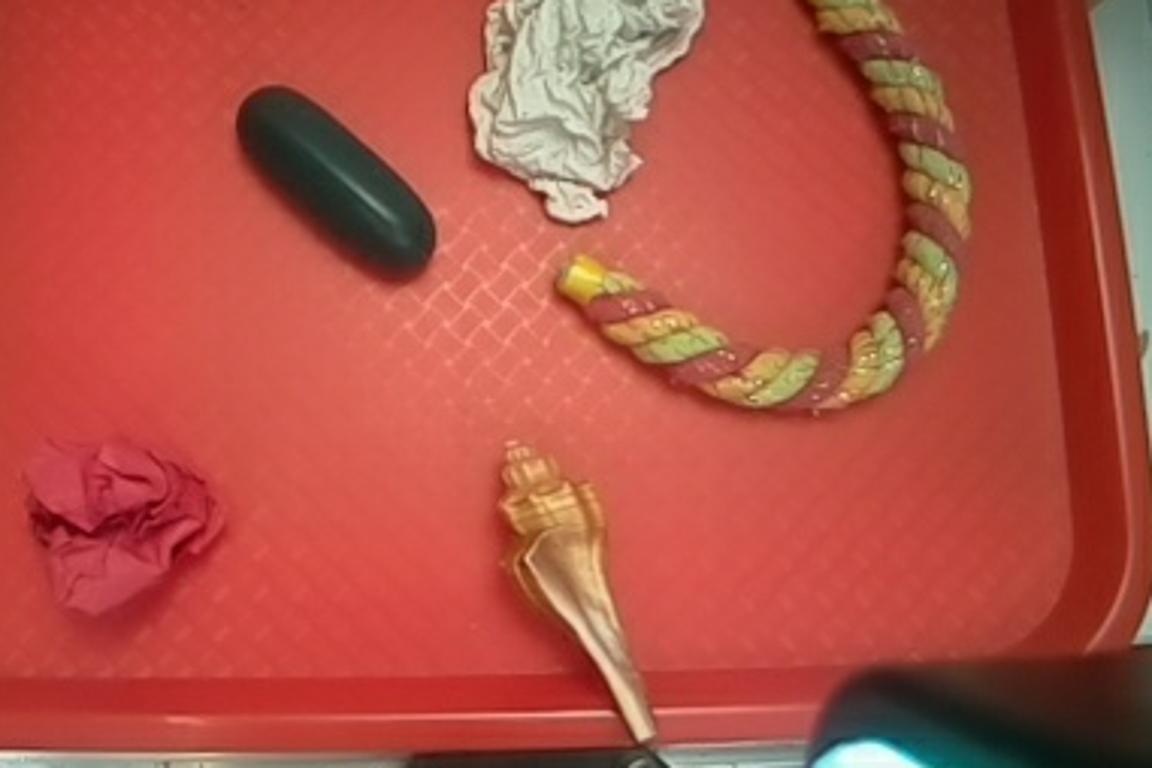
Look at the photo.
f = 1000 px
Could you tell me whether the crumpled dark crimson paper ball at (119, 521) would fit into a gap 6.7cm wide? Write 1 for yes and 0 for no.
1
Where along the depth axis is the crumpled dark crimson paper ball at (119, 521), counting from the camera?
About 0.255m.
